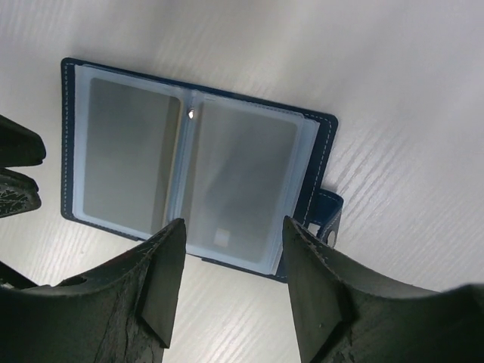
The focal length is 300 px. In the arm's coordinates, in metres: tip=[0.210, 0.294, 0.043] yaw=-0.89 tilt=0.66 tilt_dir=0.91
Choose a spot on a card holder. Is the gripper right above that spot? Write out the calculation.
Card holder: at (159, 150)
Spot straight below the gripper: (242, 210)
Offset right in the image ≈ -0.048 m
Offset up in the image ≈ 0.033 m
Image right, in the arm's axes = (cos(yaw), sin(yaw)) = (cos(-0.89), sin(-0.89)) = (0.629, -0.777)
Image up, in the arm's axes = (-sin(yaw), cos(yaw)) = (0.777, 0.629)
Move = offset right * image right + offset up * image up = -0.048 * (0.629, -0.777) + 0.033 * (0.777, 0.629) = (-0.005, 0.058) m
Target = tip + move = (0.210, 0.294) + (-0.005, 0.058) = (0.205, 0.352) m
Distance to move = sqrt((-0.005)^2 + 0.058^2) = 0.058 m
Lined up (within 0.02 m)? 0.058 >= 0.02, so no
